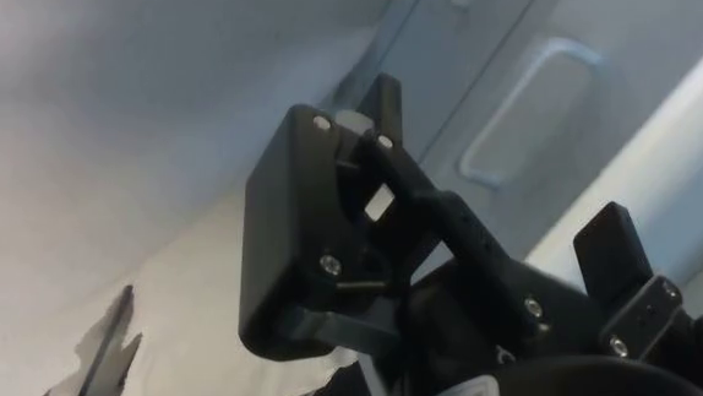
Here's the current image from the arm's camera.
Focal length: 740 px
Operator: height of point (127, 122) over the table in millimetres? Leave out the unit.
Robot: 0
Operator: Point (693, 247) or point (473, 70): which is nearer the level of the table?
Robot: point (473, 70)
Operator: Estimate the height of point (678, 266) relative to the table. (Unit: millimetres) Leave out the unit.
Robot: 274
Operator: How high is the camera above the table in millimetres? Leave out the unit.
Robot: 341
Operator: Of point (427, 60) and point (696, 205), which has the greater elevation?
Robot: point (696, 205)
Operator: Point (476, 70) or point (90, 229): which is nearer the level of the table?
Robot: point (90, 229)
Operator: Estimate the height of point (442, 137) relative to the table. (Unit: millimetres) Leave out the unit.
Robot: 101
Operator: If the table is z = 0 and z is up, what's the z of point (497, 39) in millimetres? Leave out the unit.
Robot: 93
